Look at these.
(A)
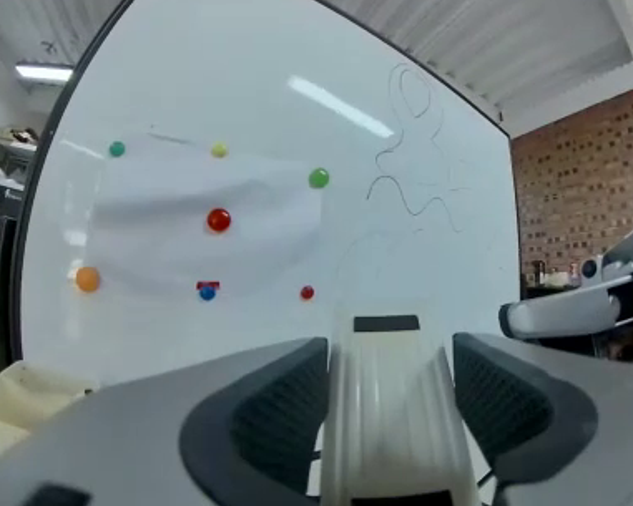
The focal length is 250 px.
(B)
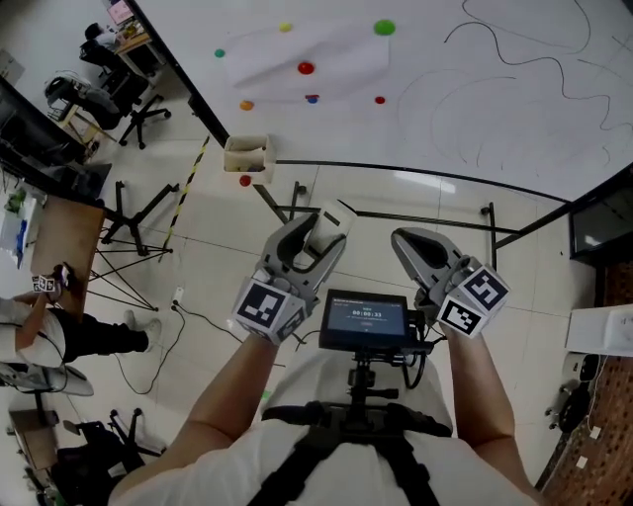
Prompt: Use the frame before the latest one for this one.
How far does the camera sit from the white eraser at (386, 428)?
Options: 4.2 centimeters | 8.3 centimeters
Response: 8.3 centimeters

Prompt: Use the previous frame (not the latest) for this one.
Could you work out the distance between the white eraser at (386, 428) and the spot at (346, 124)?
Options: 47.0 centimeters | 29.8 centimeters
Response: 47.0 centimeters

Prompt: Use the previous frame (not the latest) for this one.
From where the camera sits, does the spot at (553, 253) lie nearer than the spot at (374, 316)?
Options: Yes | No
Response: No

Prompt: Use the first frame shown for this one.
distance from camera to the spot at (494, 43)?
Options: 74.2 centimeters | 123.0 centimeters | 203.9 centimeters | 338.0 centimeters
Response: 123.0 centimeters

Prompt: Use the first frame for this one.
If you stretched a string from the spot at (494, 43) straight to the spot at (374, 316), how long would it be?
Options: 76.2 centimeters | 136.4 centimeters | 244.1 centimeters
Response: 244.1 centimeters

